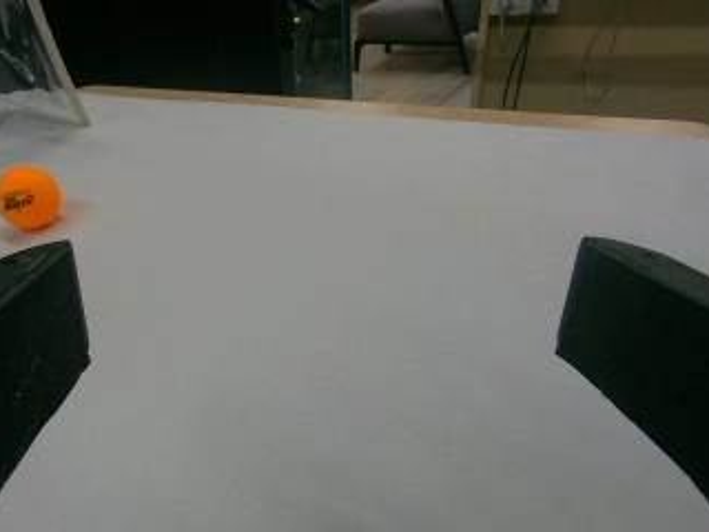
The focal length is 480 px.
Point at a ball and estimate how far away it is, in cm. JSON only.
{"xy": [27, 198], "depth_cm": 29.6}
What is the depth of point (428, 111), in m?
0.494
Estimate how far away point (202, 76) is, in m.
1.685
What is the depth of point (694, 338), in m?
0.065
